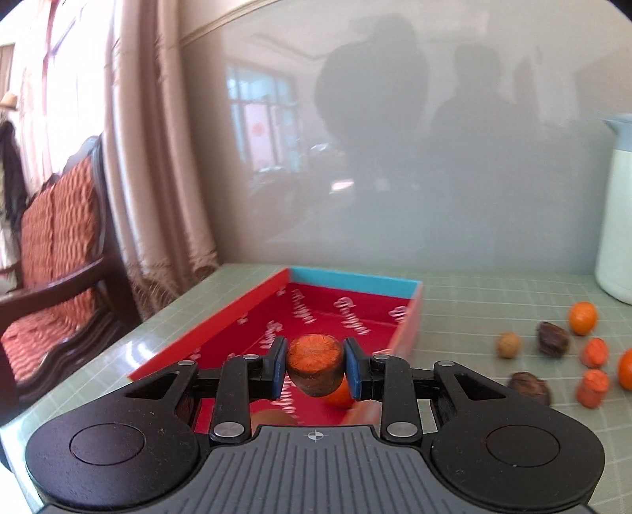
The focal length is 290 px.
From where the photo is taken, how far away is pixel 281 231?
583 millimetres

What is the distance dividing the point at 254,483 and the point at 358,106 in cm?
50.8

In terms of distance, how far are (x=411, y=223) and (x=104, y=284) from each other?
2.287 ft

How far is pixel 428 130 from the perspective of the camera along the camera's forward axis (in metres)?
0.41

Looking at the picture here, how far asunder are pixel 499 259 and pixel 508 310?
0.509 feet

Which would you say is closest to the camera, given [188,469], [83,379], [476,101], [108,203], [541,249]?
[188,469]

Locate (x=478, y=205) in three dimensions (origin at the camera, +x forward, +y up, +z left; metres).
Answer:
(0.418, 0.110, -0.263)

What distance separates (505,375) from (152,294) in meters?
0.63

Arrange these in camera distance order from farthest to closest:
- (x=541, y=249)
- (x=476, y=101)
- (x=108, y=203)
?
(x=108, y=203) > (x=541, y=249) > (x=476, y=101)

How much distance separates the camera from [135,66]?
1.362 feet

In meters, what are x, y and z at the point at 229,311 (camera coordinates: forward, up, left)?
(0.297, -0.040, 0.091)

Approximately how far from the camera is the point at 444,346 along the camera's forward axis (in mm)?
282

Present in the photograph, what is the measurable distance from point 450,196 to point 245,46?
48.9cm

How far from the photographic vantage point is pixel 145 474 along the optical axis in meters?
0.04

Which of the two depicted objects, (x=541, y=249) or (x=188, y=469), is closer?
(x=188, y=469)

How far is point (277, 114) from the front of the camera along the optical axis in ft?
1.61

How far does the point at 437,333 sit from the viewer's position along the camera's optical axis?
0.31 meters

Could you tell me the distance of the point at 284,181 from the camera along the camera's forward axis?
1.769 ft

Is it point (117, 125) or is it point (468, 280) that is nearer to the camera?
point (468, 280)

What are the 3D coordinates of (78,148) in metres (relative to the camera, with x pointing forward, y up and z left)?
(0.697, 0.427, 0.816)

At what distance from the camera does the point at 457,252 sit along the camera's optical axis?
461 millimetres

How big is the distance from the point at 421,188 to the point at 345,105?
0.19 meters

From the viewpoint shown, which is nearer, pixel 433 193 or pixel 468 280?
pixel 468 280
